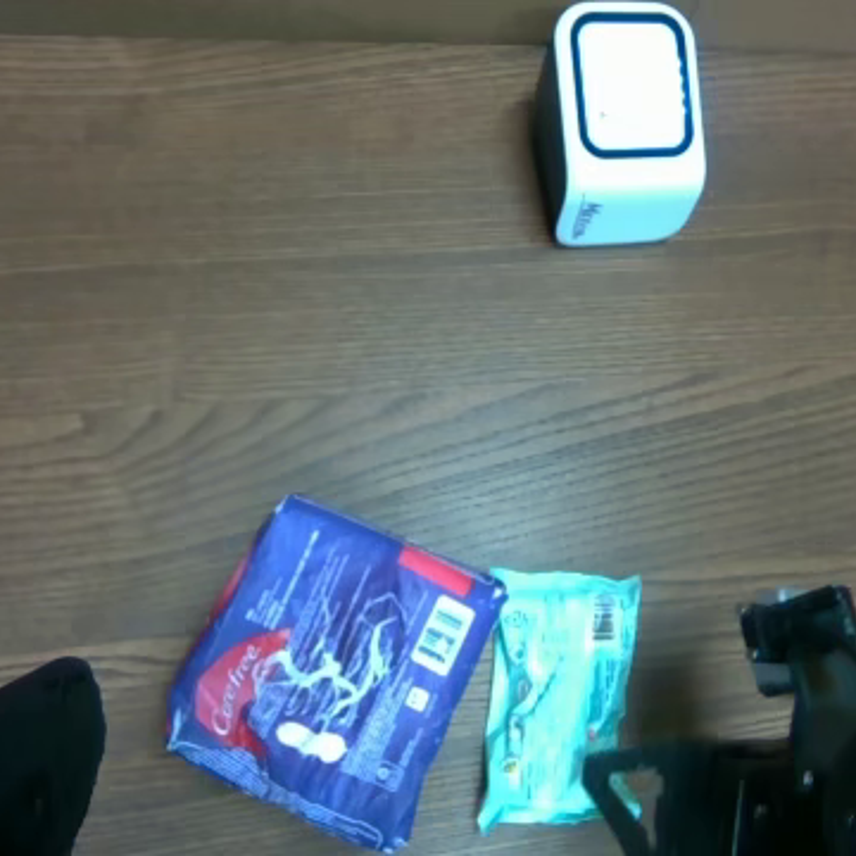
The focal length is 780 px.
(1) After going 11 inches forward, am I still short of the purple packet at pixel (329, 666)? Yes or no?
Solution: no
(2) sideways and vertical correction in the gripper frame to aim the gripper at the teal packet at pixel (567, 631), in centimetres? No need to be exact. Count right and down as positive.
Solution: [4, 20]
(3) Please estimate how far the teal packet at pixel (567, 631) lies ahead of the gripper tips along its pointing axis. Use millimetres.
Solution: 243
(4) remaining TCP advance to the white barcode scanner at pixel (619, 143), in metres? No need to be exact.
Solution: 0.41
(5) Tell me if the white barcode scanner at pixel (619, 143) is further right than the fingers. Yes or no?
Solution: yes
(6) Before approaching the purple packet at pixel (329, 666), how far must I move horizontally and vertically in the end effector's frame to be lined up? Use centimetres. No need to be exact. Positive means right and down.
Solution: [-7, 17]
